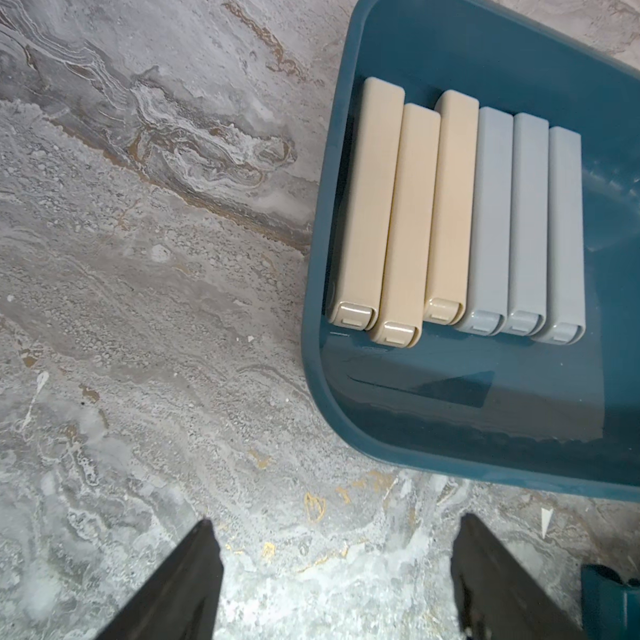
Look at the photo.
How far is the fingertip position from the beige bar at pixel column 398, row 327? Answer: 12.4 cm.
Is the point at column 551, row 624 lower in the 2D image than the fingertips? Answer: Yes.
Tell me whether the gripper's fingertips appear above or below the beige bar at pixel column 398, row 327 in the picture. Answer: Below.
